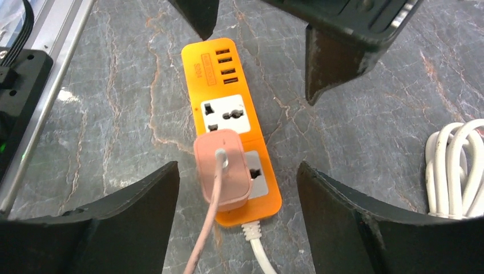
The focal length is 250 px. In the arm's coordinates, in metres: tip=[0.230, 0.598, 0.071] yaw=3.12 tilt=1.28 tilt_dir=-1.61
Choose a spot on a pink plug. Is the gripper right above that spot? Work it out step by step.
Pink plug: pixel (221, 168)
Where the gripper would land: (238, 165)
Offset right in the picture ~ -0.010 m
Offset up in the picture ~ -0.006 m
Picture right, in the arm's axes = (cos(yaw), sin(yaw)) = (cos(3.12), sin(3.12)) = (-1.000, 0.022)
Picture up, in the arm's axes = (-sin(yaw), cos(yaw)) = (-0.022, -1.000)
Move = offset right * picture right + offset up * picture up = -0.010 * (-1.000, 0.022) + (-0.006) * (-0.022, -1.000) = (0.010, 0.006) m
New position = tip + move = (0.230, 0.598) + (0.010, 0.006) = (0.240, 0.604) m
Distance to move = sqrt(0.010**2 + 0.006**2) = 0.012 m
Lined up (within 0.02 m)? 0.012 < 0.02, so yes
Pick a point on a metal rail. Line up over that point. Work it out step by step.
Metal rail: pixel (52, 85)
Where the gripper would land: (238, 165)
Offset right in the picture ~ -0.176 m
Offset up in the picture ~ 0.093 m
Picture right, in the arm's axes = (cos(yaw), sin(yaw)) = (cos(3.12), sin(3.12)) = (-1.000, 0.022)
Picture up, in the arm's axes = (-sin(yaw), cos(yaw)) = (-0.022, -1.000)
Move = offset right * picture right + offset up * picture up = -0.176 * (-1.000, 0.022) + 0.093 * (-0.022, -1.000) = (0.174, -0.097) m
New position = tip + move = (0.230, 0.598) + (0.174, -0.097) = (0.404, 0.501) m
Distance to move = sqrt(0.174**2 + (-0.097)**2) = 0.199 m
Lined up to begin with (within 0.02 m)? 0.199 >= 0.02, so no
